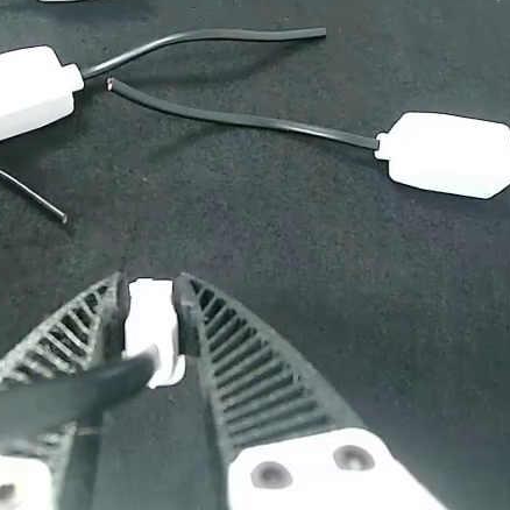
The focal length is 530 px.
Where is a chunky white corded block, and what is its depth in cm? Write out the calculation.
Location: (445, 154)
Edge pixels: (441, 191), (453, 116)
Apparent size = √((453 - 441)² + (191 - 116)²) = 76 px
Real size ≈ 3.2 cm
Depth = focal length · real size / apparent size = 530 · 3.2 / 76 = 22.3 cm
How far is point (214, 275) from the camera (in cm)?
21.2
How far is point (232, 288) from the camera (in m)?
0.211
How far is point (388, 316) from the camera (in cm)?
21.1
